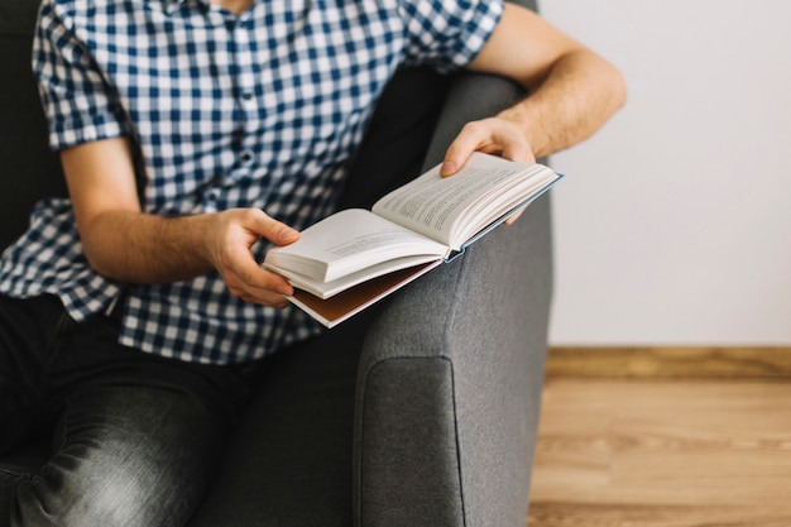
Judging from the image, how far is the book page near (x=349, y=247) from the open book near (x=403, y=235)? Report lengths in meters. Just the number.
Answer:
0.049
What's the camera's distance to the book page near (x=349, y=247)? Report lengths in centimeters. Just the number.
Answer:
120.0
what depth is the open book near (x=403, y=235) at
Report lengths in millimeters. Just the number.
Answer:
1214
